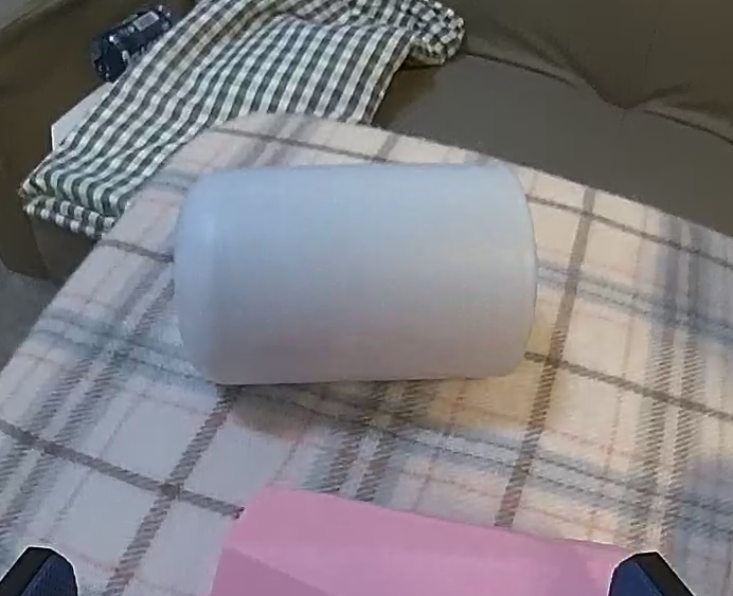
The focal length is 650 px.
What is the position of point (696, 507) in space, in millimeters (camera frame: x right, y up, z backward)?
(116, -70, -199)

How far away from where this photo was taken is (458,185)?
7.48 inches

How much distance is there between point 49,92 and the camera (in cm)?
66.1

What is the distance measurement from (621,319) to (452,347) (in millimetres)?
101

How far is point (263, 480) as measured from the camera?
0.196 meters

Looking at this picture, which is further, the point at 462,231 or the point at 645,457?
the point at 645,457

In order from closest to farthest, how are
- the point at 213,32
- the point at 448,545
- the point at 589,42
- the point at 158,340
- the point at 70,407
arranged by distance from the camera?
the point at 448,545, the point at 70,407, the point at 158,340, the point at 213,32, the point at 589,42

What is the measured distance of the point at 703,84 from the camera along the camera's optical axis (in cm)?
73.3

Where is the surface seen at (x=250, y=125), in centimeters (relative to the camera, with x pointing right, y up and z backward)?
(-5.8, 8.9, -32.4)

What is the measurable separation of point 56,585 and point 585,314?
219 mm

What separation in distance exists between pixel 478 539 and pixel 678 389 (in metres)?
0.141

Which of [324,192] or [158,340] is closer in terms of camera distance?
[324,192]

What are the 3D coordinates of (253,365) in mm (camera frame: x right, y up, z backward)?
(-34, -20, -194)

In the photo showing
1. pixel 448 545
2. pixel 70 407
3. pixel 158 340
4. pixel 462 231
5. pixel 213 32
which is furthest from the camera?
pixel 213 32

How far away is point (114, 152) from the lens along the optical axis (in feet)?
1.953

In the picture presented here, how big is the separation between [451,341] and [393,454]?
0.044 metres

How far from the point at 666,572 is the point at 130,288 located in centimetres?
21.4

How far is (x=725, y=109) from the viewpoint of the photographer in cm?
73.9

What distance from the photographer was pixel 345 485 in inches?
7.75

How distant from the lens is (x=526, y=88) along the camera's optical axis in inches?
30.42

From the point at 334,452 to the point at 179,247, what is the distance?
81mm

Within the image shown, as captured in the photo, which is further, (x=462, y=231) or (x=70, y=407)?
(x=70, y=407)

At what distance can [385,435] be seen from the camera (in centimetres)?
21.0
